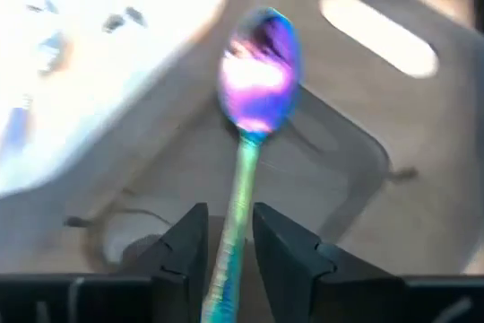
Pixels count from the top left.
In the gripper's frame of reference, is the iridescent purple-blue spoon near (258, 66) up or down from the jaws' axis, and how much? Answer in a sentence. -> Aligning the fingers with the iridescent purple-blue spoon near (258, 66), as seen in the wrist camera, takes a vertical move of 1.9 inches up.
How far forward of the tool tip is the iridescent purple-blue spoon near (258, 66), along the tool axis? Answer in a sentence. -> Along where the gripper points, the separation between its tips and the iridescent purple-blue spoon near (258, 66) is 2.9 inches.
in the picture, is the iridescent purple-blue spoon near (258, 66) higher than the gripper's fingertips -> Yes.
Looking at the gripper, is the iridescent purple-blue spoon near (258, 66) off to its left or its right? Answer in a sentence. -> The iridescent purple-blue spoon near (258, 66) lies to the gripper's right.
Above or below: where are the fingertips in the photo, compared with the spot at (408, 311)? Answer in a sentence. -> The fingertips appear above the spot at (408, 311) in the photo.
